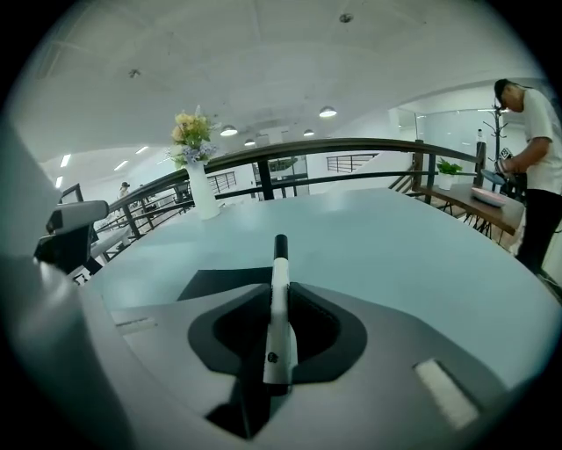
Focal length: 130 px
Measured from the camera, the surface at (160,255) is 11.7 in away.
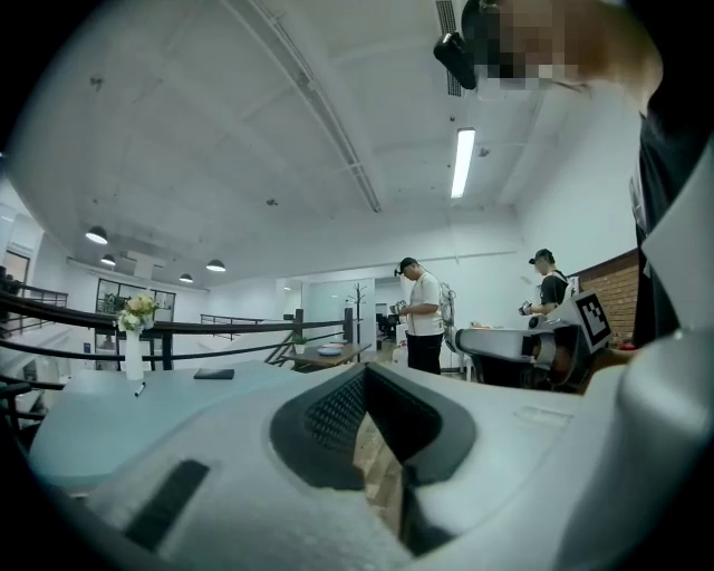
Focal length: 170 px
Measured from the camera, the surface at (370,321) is 210.9 in away.
